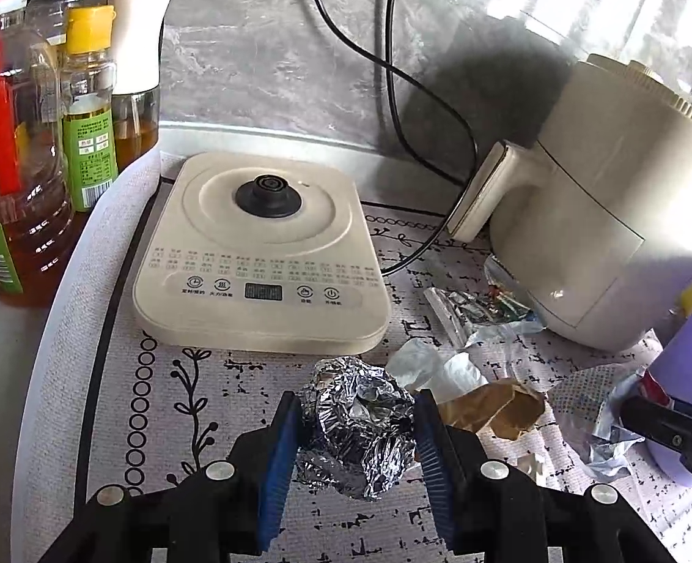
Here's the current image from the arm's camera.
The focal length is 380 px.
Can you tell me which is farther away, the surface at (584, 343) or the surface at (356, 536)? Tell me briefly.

The surface at (584, 343) is farther.

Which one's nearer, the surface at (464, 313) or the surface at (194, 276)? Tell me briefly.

The closer one is the surface at (194, 276).

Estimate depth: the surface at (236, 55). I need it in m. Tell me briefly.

It's roughly 0.300m from the lens.

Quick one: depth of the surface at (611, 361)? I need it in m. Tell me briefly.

About 0.328m from the camera.

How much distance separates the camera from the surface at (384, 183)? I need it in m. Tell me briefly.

Looks like 0.408m.

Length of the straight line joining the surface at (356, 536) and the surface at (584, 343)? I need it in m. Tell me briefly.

Estimated: 0.287m.

